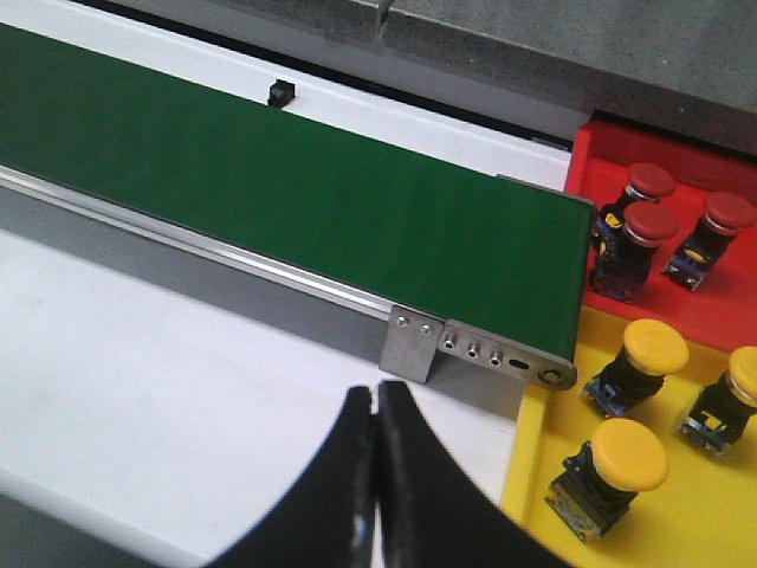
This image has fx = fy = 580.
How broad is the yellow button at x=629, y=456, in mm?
That'd be about 36 mm.
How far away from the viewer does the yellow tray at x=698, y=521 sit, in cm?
Approximately 34.9 cm.
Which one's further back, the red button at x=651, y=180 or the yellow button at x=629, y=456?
The red button, by depth.
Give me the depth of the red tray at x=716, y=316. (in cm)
46.3 cm.
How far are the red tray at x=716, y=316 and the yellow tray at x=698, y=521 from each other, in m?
Around 0.178 m, point to point.
